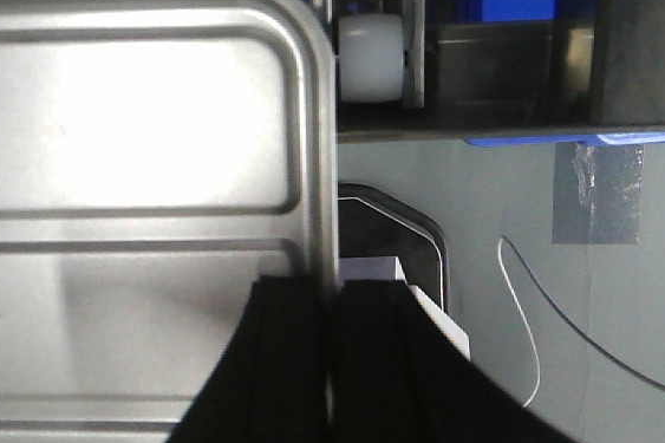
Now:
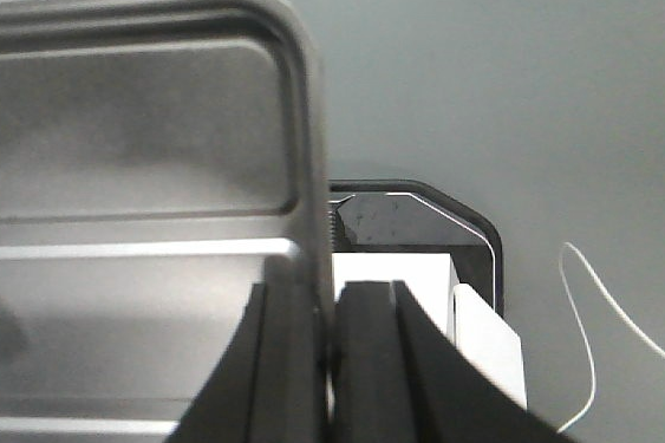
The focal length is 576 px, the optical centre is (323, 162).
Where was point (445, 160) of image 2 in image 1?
[392, 162]
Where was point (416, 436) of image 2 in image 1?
on the gripper
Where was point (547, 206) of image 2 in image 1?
[493, 205]
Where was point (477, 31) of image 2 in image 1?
hidden
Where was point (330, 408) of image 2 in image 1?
on the gripper
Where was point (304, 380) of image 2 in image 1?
on the gripper
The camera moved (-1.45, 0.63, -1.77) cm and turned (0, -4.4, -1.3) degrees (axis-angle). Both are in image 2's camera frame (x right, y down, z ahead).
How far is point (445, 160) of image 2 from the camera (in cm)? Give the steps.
Match in image 1: (392, 162)
Lens distortion: small
Without the rotation = (392, 162) rotated by (0, 4.4, 1.3) degrees = (437, 164)
Parallax in x = 437 - 445 = -8 px, too small to triangulate
Estimated depth ~ 92.5 cm
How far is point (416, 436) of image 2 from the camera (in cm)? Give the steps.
Match in image 1: it moves with the camera, so can't triangulate
Estimated depth ~ 8.3 cm
